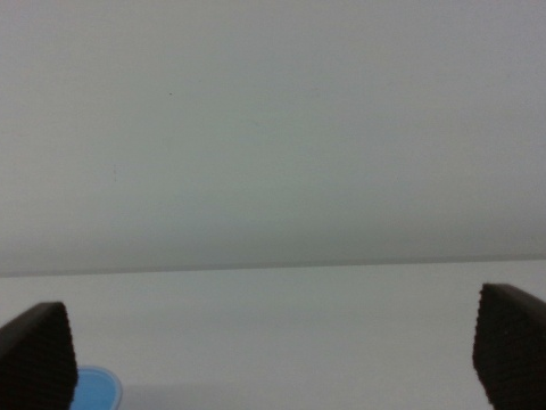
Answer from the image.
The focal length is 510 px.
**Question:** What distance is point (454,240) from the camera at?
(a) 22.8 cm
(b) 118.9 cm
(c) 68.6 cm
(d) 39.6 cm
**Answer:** (c) 68.6 cm

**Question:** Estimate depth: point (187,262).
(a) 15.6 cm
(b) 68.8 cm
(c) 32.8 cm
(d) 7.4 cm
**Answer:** (b) 68.8 cm

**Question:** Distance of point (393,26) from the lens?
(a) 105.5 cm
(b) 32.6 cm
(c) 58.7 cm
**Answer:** (c) 58.7 cm

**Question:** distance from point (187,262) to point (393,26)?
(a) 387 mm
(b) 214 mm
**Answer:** (a) 387 mm

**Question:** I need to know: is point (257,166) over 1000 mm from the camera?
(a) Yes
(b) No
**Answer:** (b) No

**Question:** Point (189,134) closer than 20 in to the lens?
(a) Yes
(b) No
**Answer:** (b) No

